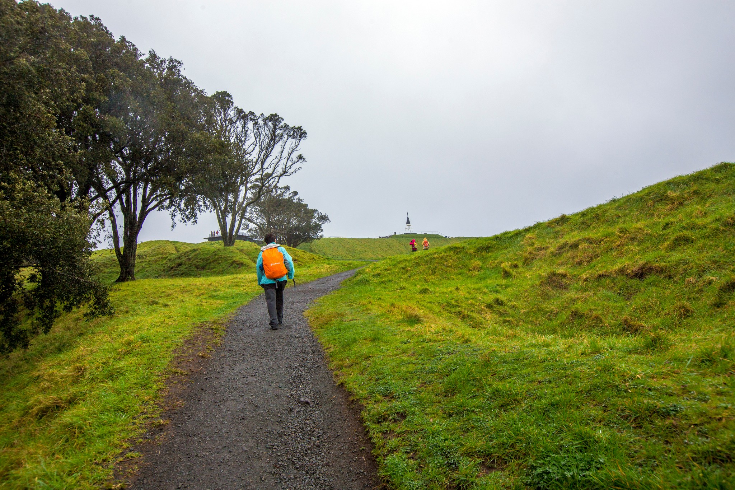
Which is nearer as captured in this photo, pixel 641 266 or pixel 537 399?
pixel 537 399

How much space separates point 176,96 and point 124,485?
92.8 ft

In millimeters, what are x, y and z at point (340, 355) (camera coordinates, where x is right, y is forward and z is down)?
(-619, 7988, 2550)

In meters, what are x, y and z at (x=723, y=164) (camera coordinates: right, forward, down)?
(14.12, 13.68, -3.20)

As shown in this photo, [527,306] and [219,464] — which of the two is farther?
[527,306]

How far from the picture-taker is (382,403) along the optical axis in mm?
5441

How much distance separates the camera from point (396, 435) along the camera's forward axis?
184 inches

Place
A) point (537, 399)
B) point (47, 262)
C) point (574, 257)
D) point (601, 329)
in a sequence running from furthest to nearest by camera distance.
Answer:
point (574, 257) → point (47, 262) → point (601, 329) → point (537, 399)

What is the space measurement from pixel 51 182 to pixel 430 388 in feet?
59.0

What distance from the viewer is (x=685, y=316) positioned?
8.10 metres

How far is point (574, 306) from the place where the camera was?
35.8 feet

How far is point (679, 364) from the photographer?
4152 millimetres

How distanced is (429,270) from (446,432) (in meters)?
15.1

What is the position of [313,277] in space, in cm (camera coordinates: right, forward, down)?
(-413, 2642, 247)

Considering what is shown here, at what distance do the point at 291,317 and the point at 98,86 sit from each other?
59.6 ft

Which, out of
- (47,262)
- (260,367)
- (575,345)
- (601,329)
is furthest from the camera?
(47,262)

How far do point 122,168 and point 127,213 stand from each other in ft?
12.5

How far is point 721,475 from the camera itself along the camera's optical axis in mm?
2574

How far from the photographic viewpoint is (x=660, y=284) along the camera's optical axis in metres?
9.66

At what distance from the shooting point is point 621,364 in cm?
447

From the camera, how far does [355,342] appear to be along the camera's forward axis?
8.63 meters

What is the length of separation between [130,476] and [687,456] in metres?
5.82

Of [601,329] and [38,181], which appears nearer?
[601,329]
